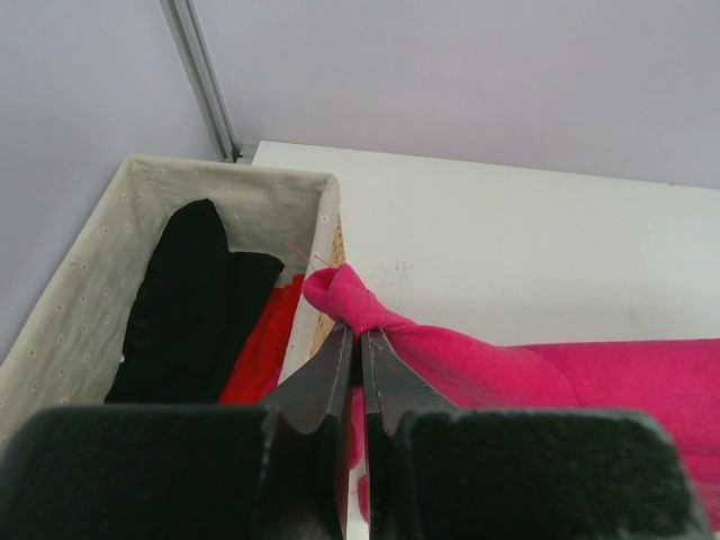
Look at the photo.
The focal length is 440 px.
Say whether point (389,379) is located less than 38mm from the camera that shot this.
no
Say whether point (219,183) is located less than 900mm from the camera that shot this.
yes
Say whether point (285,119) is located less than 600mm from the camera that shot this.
no
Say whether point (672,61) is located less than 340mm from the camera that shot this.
no
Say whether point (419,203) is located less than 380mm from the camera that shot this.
no
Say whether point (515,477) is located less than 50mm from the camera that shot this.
yes
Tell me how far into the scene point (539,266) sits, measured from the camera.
635mm
